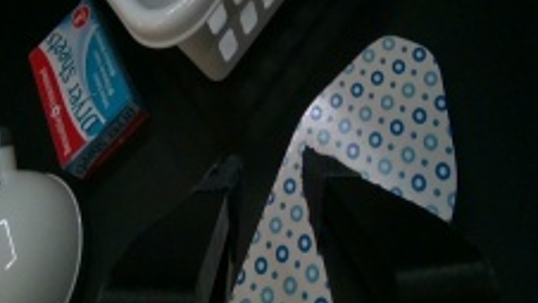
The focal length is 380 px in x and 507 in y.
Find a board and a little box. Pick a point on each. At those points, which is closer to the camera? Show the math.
Board: pixel (374, 125), depth ≈ 25.9 cm
Little box: pixel (84, 79), depth ≈ 36.7 cm
Comparison: 25.9 < 36.7
Closer to the camera: board
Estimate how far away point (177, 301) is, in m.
0.072
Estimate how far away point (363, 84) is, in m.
0.271
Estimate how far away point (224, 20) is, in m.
0.322
